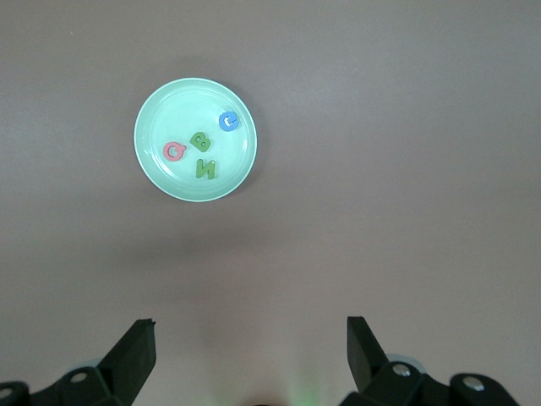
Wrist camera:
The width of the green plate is 20 centimeters.
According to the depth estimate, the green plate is 55 centimeters from the camera.
